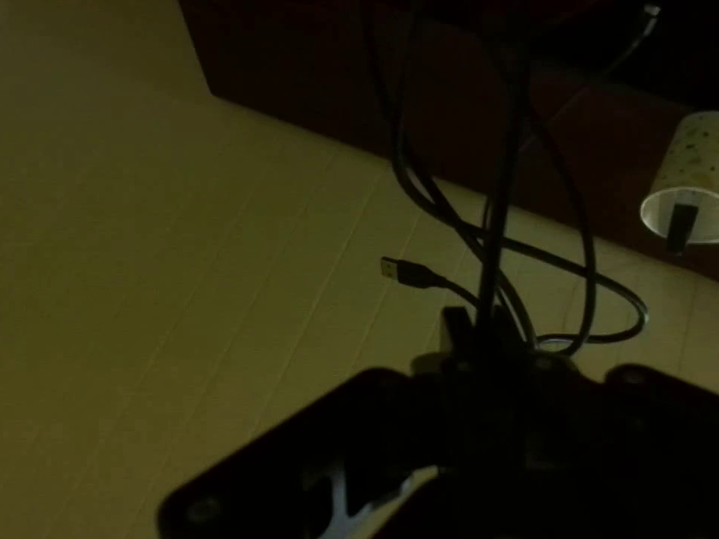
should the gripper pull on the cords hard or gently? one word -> Gently
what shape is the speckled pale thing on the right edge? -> Roughly cylindrical, like a cup
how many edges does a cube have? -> 12 edges
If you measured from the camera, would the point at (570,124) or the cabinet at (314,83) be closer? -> The point at (570,124), by the look of it.
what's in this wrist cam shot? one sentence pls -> A dim view past a dark gripper of black cables, one ending in a USB plug, over a pale plank-like surface, with a dark reddish-brown piece of furniture and a speckled pale cup-like object at the right.
